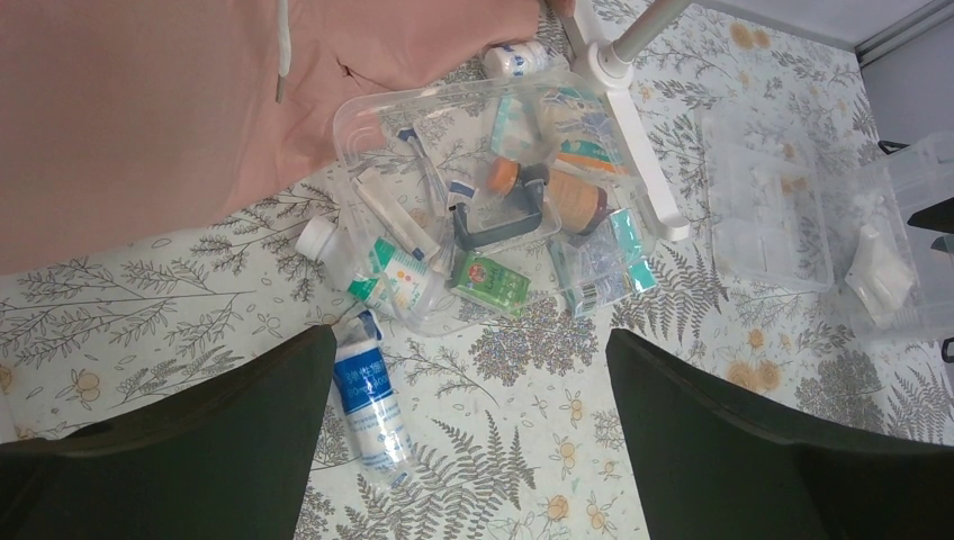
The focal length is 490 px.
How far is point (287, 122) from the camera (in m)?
0.318
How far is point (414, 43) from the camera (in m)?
0.375
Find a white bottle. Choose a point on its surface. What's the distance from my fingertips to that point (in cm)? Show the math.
Where the fingertips would meet: at (472, 336), depth ≈ 14.9 cm
White bottle: at (323, 244), depth ≈ 32.4 cm
Forward = object depth − fingertip depth = 32.4 − 14.9 = 17.5 cm
Right of the fingertips ≈ -10.2 cm
Down from the fingertips ≈ -3.9 cm
Total distance = √(forward² + right² + down²) = √(17.5² + (-10.2)² + (-3.9)²) = 20.6 cm
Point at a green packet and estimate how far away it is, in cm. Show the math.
Location: (488, 284)
Opposite edges: (455, 269), (525, 300)
Apparent size = √((525 − 455)² + (300 − 269)²) = 77 px
Actual size ≈ 6.1 cm
Distance = focal length × actual size / apparent size = 490 × 6.1 / 77 = 38.8 cm
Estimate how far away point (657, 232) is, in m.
0.467
